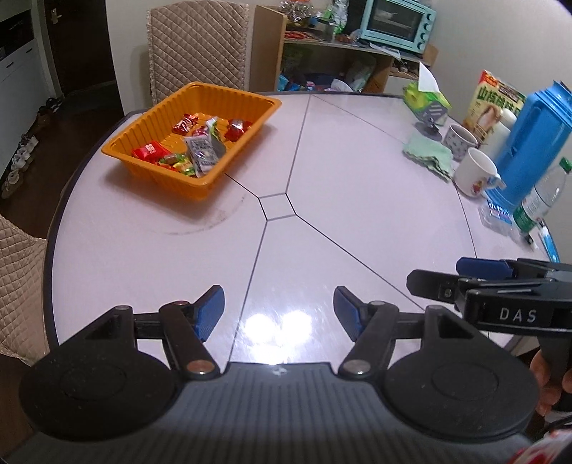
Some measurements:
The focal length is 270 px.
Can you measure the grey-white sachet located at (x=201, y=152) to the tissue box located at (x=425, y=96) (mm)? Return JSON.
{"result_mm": 644}
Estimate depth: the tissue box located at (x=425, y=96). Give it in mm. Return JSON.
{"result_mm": 623}
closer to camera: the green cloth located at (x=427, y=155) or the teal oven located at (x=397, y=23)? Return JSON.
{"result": "green cloth"}
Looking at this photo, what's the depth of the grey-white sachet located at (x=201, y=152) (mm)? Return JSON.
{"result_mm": 406}
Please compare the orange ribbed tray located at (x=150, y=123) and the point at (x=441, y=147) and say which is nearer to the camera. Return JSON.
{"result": "orange ribbed tray located at (x=150, y=123)"}
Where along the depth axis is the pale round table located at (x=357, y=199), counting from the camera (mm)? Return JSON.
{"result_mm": 430}
